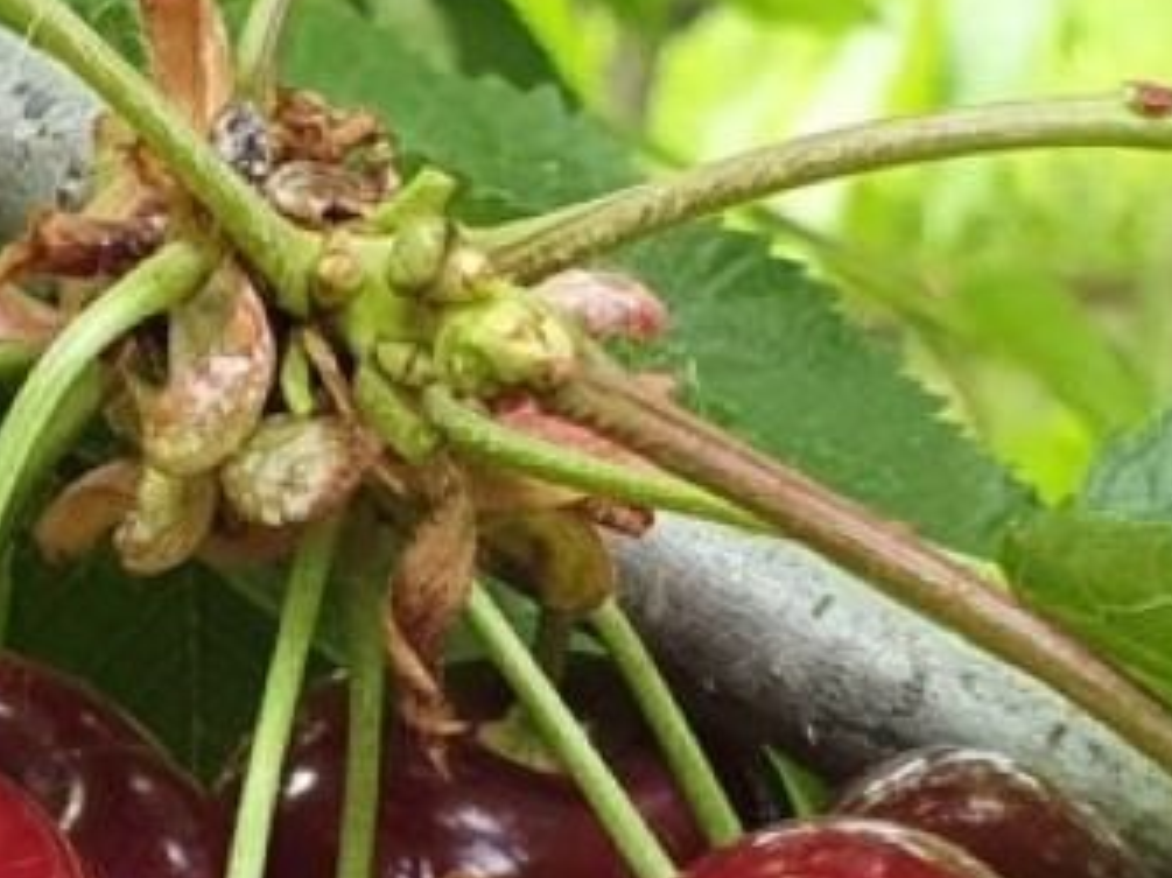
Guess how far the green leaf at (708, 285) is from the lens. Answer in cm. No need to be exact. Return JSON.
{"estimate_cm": 34}
